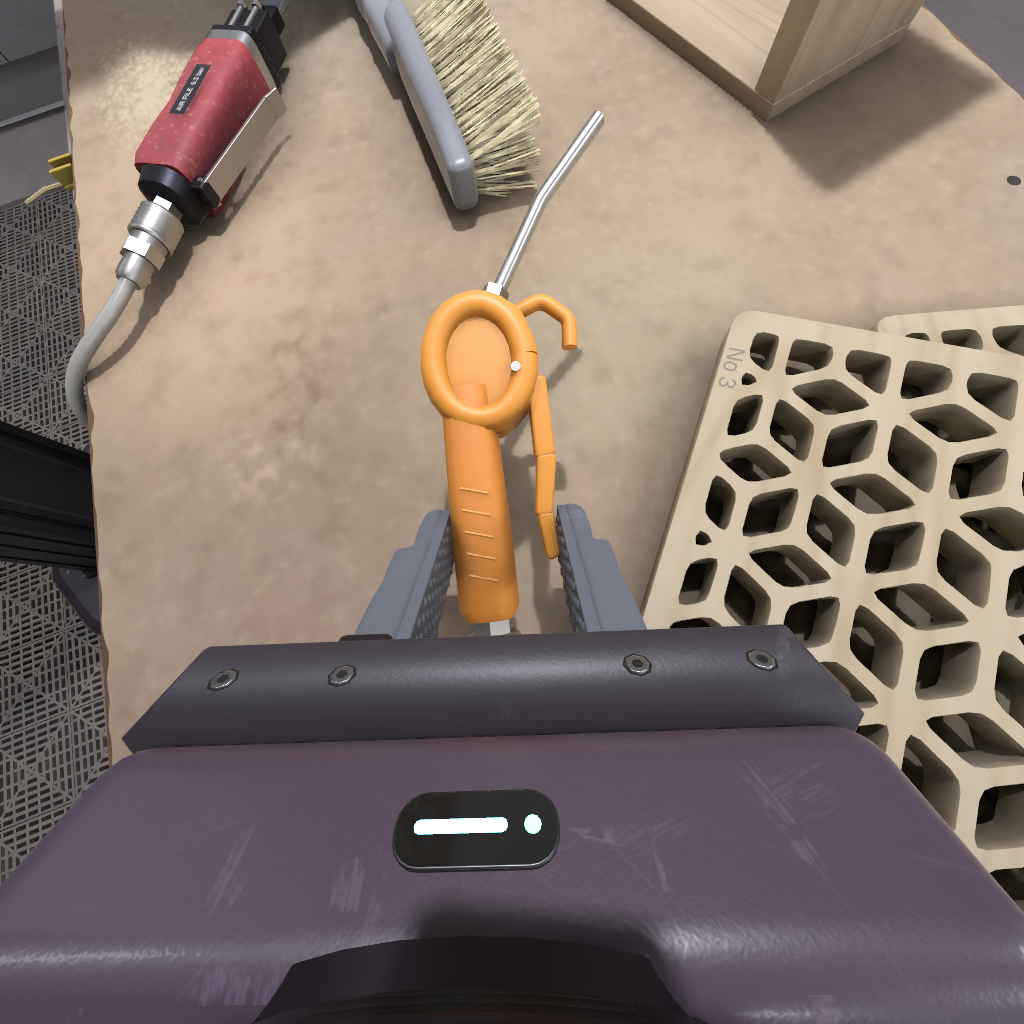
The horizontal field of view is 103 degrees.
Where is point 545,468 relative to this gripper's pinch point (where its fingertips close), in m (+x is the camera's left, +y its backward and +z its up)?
(-0.015, 0.013, 0.023)

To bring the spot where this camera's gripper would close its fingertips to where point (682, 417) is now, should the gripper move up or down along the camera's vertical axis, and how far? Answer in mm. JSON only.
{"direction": "up", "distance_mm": 58}

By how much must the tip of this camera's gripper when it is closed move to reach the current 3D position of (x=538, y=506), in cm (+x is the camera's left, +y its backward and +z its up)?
(-1.3, 1.3, 0.9)

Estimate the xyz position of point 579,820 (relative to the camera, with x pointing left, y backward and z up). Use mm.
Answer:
(-8, -47, -36)

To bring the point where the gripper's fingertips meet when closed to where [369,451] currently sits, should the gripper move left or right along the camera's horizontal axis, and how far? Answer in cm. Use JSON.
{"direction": "left", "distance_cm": 7.7}

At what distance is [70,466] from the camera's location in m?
0.635

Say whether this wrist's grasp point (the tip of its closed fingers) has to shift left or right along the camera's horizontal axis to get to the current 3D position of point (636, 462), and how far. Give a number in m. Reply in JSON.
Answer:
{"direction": "right", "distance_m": 0.069}

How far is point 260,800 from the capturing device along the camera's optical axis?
1.99 inches

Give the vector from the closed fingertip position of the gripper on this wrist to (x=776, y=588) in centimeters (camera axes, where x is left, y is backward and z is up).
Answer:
(-11.4, -0.5, -2.5)

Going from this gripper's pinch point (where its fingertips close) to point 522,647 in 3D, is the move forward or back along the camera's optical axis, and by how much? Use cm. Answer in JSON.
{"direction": "back", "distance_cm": 9.1}

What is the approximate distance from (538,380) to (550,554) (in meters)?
0.065

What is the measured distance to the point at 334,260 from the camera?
264mm

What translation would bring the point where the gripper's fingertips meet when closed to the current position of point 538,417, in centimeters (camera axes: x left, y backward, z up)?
(-1.3, 1.3, 4.2)

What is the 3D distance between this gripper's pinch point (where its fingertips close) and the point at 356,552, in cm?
9.3

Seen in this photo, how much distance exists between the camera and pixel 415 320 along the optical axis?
0.247m

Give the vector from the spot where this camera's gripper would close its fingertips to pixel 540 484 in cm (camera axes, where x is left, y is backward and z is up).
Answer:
(-1.3, 1.3, 1.7)

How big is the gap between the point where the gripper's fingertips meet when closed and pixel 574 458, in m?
0.073

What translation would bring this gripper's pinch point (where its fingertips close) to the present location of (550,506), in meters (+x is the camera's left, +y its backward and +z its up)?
(-0.017, 0.013, 0.009)
